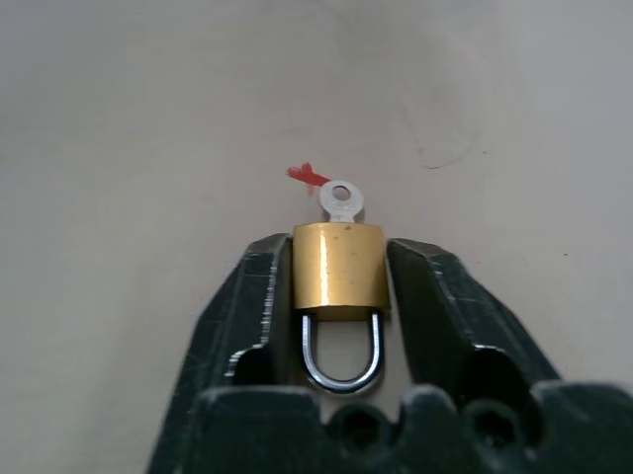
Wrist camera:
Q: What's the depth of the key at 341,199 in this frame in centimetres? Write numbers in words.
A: eleven centimetres
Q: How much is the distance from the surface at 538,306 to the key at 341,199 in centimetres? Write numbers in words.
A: six centimetres
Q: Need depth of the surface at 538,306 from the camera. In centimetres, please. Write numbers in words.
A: ten centimetres
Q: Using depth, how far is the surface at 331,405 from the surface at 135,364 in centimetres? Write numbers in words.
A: four centimetres
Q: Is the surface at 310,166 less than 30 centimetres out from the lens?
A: yep
